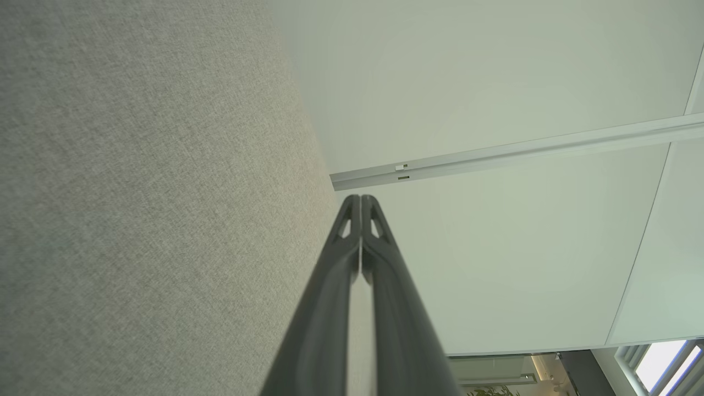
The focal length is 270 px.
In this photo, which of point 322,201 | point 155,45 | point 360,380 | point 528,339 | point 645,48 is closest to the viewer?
point 155,45

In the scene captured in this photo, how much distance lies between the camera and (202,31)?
21.1cm

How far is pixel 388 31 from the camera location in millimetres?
626

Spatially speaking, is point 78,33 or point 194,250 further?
point 194,250

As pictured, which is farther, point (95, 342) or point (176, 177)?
point (176, 177)

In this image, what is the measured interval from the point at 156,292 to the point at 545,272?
1077 mm

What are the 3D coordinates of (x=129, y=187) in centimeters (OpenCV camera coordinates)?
(-12.2, -0.1, 14.3)

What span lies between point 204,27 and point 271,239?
19.2cm

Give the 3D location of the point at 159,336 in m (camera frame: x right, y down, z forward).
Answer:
(-0.111, 0.086, 0.149)

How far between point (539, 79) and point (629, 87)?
0.656ft

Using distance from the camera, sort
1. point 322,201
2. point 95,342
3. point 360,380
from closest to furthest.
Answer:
1. point 95,342
2. point 322,201
3. point 360,380

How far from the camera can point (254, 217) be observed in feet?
0.791

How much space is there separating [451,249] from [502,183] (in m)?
0.290

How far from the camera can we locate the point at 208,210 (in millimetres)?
192

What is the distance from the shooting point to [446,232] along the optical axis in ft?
2.937

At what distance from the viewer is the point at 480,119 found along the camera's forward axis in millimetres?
693

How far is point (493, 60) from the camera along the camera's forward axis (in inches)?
24.36

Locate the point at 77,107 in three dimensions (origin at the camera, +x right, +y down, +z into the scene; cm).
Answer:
(-13.4, -3.9, 12.3)

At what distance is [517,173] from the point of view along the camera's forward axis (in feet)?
2.423

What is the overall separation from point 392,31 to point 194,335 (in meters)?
0.680

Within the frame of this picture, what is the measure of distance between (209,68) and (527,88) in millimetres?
697

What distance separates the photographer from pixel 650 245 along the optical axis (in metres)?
0.756

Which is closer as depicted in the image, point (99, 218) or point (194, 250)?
point (99, 218)
